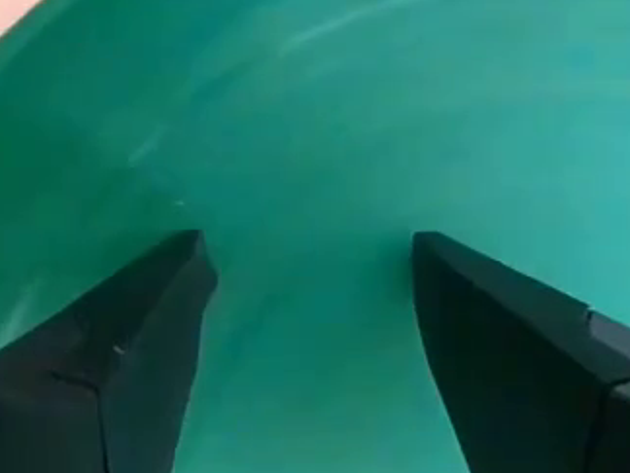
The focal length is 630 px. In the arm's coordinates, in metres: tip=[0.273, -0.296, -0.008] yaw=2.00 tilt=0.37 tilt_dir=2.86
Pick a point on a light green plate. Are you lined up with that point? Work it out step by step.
Light green plate: pixel (492, 28)
Spot straight below the gripper: (299, 248)
Error right in the image ≈ 0.036 m
Error up in the image ≈ 0.041 m
Image right, in the arm's axes = (cos(yaw), sin(yaw)) = (cos(2.00), sin(2.00)) = (-0.416, 0.909)
Image up, in the arm's axes = (-sin(yaw), cos(yaw)) = (-0.909, -0.416)
Move = error right · image right + error up · image up = 0.036 · (-0.416, 0.909) + 0.041 · (-0.909, -0.416) = (-0.052, 0.016) m
New position = tip + move = (0.273, -0.296) + (-0.052, 0.016) = (0.221, -0.280) m
Length of the move = √((-0.052)² + 0.016²) = 0.054 m
Lined up (within 0.02 m)? 0.054 ≥ 0.02, so no
